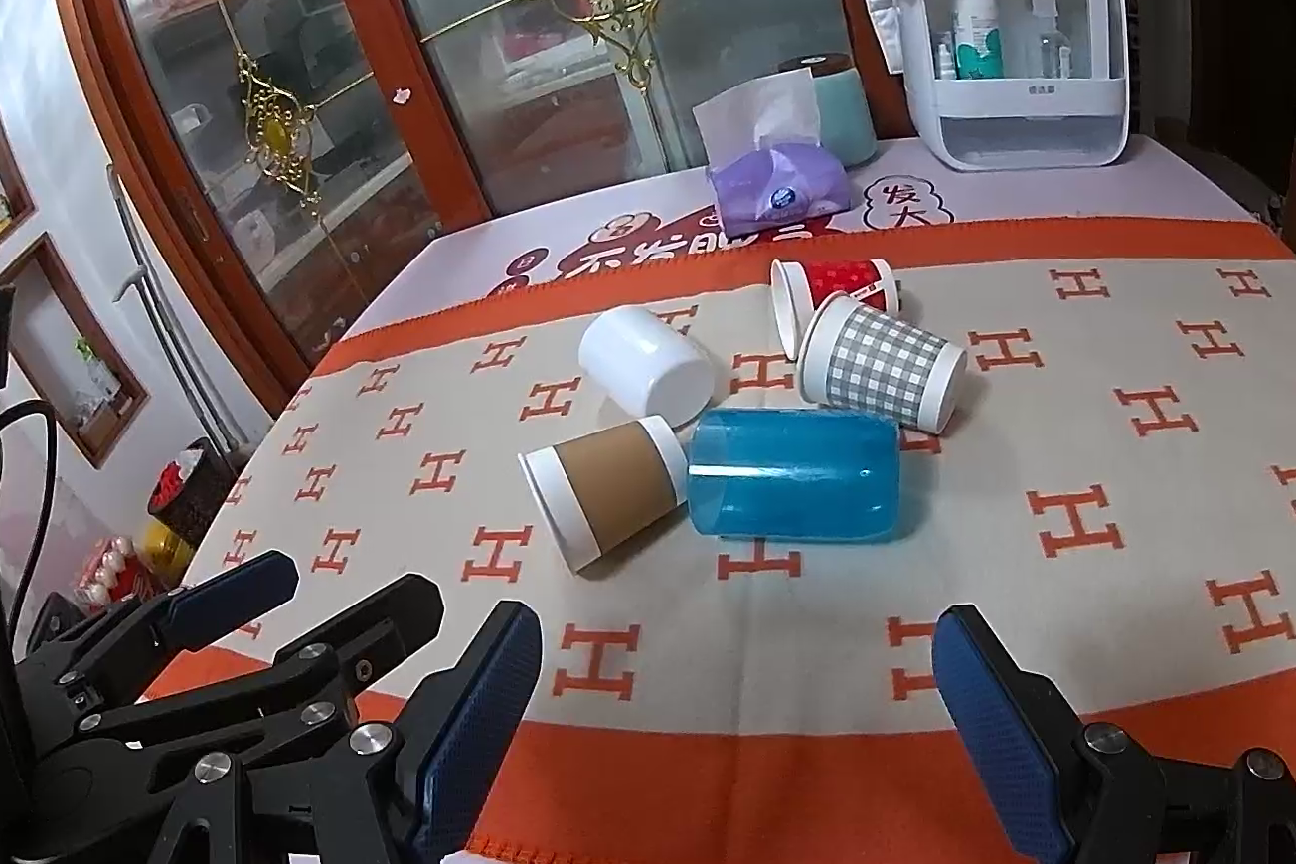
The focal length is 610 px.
Input: If you measured straight from the teal canister at (845, 114) to the brown-sleeved paper cup at (612, 482) with a ruler, what would you get?
Options: 1079mm | 4116mm | 2107mm | 552mm
Output: 552mm
Input: How wide does the hand have to open to take the blue translucent cup at (767, 473)?
Options: 68mm | 35mm
Output: 68mm
Input: Determine the length of the blue translucent cup at (767, 473).
Options: 441mm | 105mm | 216mm
Output: 105mm
Input: Please tell me the depth of the teal canister at (845, 114) as seen from the camera.
Options: 909mm | 628mm
Output: 628mm
